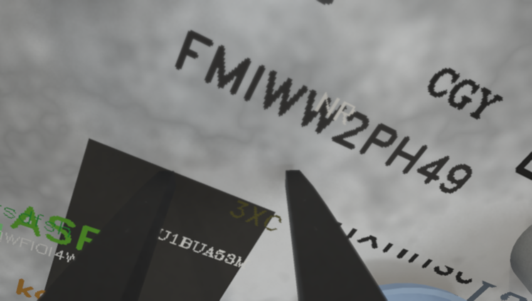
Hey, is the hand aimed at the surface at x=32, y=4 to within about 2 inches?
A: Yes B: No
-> B
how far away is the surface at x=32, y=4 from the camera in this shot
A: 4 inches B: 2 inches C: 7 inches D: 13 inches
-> A
